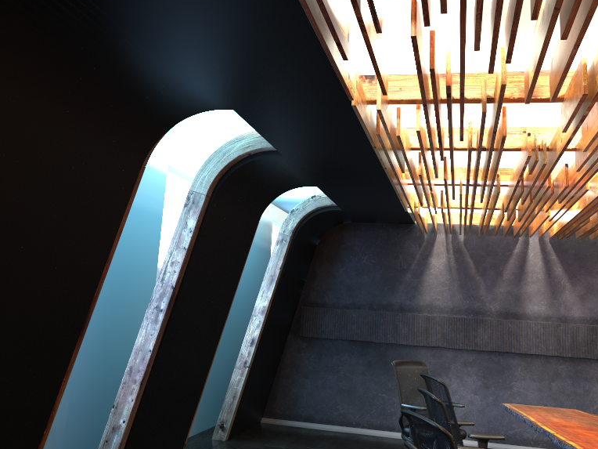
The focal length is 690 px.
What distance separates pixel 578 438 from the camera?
605 centimetres

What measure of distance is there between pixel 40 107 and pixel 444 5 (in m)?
2.18

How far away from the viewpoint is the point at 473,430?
10135 millimetres

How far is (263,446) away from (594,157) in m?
5.73

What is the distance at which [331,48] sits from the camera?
3239 mm

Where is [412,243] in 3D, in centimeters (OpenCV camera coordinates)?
(172, 27, 1063)

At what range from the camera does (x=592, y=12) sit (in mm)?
2640

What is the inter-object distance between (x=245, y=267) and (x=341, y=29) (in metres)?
8.50

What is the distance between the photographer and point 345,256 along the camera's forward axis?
10832 mm

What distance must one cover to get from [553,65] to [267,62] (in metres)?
1.54

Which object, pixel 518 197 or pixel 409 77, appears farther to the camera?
pixel 518 197

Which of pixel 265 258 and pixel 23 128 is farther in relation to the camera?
pixel 265 258

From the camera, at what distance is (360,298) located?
1070 cm

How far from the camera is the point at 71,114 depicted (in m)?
3.84

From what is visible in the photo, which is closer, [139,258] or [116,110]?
[116,110]

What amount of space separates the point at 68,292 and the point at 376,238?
22.5ft

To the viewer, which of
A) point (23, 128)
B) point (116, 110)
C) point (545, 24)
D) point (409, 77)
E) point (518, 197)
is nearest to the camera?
point (545, 24)

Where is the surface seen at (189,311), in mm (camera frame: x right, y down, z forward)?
(-1028, 807, 6574)

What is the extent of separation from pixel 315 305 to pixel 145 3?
26.8ft

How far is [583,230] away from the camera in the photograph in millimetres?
9336

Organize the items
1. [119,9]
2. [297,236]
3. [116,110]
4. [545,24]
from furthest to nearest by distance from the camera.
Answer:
[297,236], [116,110], [119,9], [545,24]

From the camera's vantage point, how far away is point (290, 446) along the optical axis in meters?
9.17

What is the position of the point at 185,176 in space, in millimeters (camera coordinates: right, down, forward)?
(-1489, -623, 8925)
